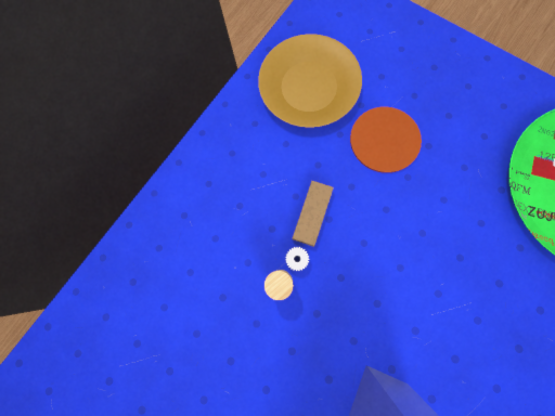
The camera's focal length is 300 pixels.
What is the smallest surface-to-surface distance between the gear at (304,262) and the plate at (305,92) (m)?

0.16

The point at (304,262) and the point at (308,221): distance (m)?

0.05

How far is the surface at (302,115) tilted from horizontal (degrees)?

28

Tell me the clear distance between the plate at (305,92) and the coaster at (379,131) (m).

0.02

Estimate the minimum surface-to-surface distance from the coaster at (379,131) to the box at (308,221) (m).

0.05

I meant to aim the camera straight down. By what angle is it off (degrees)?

11

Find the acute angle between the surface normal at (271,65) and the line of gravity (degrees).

30

